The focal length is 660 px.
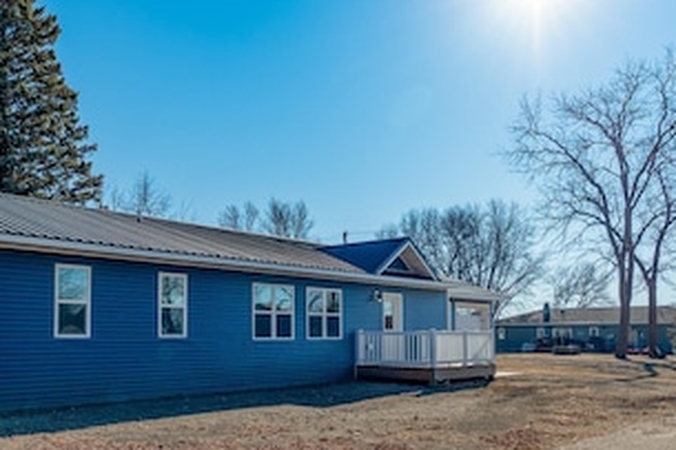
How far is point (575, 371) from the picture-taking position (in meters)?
25.3

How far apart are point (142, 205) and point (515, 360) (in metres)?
24.1

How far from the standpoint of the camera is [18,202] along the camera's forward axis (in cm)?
1415

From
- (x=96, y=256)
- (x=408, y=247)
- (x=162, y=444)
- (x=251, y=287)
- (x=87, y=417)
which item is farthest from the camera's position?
(x=408, y=247)

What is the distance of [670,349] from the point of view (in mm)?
58519

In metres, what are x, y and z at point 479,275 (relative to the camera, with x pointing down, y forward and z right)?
(4.45, 56.58, 11.06)

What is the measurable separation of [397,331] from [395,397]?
13.5ft

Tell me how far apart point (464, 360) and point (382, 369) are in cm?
228

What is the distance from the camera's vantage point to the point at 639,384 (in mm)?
19683

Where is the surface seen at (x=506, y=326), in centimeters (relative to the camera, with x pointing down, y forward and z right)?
(1036, 6813, 1598)

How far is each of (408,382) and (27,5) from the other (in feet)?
85.5

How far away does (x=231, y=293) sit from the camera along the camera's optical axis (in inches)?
578

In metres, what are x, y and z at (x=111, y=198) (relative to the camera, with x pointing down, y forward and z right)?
(-1.66, 38.67, -13.75)

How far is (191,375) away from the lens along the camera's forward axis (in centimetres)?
1350

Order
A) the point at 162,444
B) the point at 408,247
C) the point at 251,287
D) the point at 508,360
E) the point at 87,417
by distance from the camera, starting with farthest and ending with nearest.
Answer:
1. the point at 508,360
2. the point at 408,247
3. the point at 251,287
4. the point at 87,417
5. the point at 162,444

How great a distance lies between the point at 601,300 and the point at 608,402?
54319mm

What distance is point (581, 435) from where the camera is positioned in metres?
9.92

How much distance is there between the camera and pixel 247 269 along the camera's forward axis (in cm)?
1477

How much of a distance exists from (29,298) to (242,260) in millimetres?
4989

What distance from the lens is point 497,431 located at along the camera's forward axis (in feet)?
32.9

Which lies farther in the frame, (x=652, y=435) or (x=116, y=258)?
(x=116, y=258)

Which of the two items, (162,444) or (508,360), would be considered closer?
(162,444)
